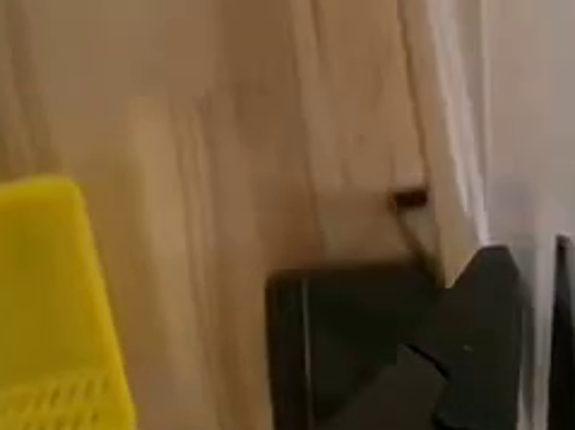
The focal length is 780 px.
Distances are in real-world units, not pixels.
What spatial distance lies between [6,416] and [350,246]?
169 millimetres

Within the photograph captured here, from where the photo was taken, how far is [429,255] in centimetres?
39.3

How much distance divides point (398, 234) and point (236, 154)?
88mm

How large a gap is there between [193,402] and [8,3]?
0.203 m

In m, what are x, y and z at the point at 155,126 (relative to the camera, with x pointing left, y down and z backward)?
(0.058, -0.041, -0.374)

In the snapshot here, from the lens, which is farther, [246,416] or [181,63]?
[246,416]

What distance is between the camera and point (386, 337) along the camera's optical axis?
0.376m

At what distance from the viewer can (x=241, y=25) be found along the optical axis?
0.364 meters

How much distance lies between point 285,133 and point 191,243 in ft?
0.224

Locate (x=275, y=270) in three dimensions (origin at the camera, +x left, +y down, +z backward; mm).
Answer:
(4, 26, -391)

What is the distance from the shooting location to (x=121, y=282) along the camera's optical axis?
1.281 feet

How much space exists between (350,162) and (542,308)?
0.295 metres

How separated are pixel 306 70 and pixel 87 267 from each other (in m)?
0.133

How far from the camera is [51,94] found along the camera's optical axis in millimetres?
370

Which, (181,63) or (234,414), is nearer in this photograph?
(181,63)

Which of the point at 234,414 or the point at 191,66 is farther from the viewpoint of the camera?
the point at 234,414

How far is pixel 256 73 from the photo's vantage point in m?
0.369

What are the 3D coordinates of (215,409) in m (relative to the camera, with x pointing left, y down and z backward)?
(0.033, 0.095, -0.406)

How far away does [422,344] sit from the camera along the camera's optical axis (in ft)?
0.247

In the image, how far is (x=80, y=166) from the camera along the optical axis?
1.238 ft

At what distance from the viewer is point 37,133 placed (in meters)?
0.374
